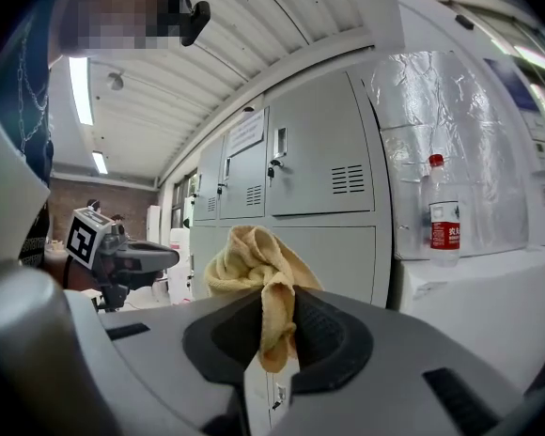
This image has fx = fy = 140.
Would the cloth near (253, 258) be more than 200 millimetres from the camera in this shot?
no
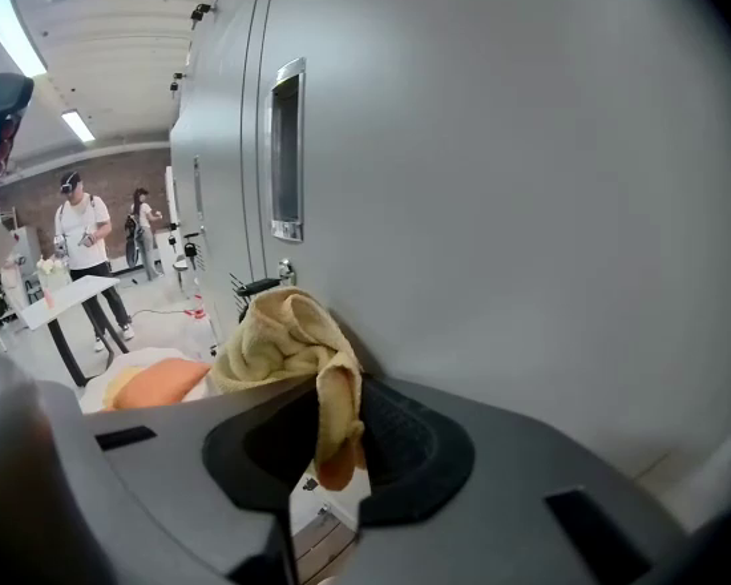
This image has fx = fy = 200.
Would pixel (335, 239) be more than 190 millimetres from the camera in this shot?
no
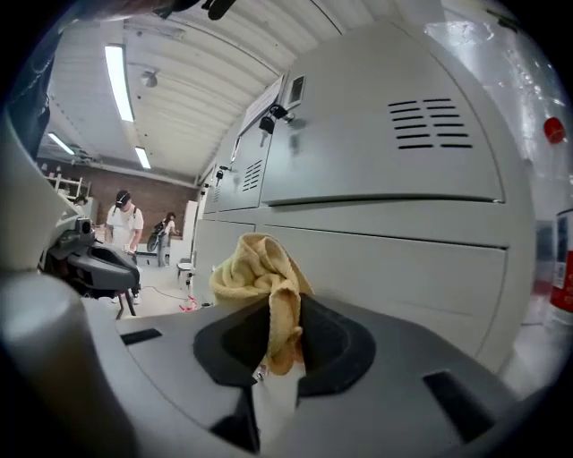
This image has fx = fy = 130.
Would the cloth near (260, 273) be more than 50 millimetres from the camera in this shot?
yes
